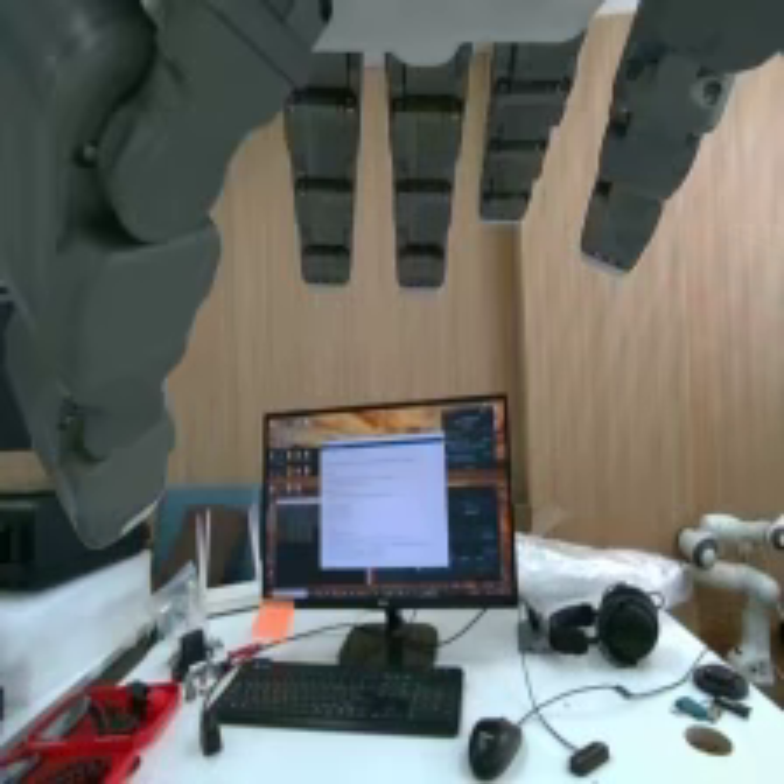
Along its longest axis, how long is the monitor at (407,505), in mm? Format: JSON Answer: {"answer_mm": 525}
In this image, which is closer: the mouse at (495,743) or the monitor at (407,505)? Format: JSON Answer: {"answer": "mouse"}
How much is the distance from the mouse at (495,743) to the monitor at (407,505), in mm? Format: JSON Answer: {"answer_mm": 395}
